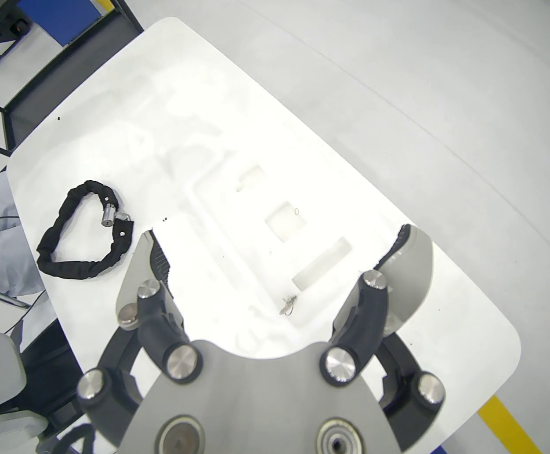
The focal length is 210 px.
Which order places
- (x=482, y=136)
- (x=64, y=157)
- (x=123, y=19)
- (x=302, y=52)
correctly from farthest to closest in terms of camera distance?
(x=302, y=52) → (x=482, y=136) → (x=123, y=19) → (x=64, y=157)

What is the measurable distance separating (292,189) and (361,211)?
0.108 meters

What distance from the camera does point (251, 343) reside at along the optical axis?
32.6 cm

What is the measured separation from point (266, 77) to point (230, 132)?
37.34 inches

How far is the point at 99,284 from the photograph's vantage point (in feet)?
1.224

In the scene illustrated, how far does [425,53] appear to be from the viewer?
100.1cm

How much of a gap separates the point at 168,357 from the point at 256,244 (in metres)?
0.258

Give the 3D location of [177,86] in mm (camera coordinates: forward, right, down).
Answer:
(425, -213, -303)

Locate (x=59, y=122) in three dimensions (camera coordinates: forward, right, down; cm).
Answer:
(45.4, -53.4, -25.6)

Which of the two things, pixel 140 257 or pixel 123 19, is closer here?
pixel 140 257

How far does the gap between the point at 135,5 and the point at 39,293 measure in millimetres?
2050

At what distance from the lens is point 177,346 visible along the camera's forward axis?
0.061 metres

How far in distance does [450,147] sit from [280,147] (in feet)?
3.301

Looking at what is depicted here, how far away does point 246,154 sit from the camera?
1.136 feet

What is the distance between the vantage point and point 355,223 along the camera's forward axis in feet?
1.009

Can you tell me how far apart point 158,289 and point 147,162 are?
41.1 centimetres

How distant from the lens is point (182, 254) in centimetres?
36.4

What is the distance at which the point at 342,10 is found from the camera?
1.105m

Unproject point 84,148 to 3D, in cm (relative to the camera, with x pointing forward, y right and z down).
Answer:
(43.0, -43.0, -17.5)

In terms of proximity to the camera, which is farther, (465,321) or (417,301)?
(465,321)

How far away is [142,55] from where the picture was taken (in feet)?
1.486

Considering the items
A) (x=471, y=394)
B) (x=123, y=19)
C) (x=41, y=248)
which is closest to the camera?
(x=471, y=394)

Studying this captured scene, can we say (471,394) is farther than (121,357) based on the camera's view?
Yes
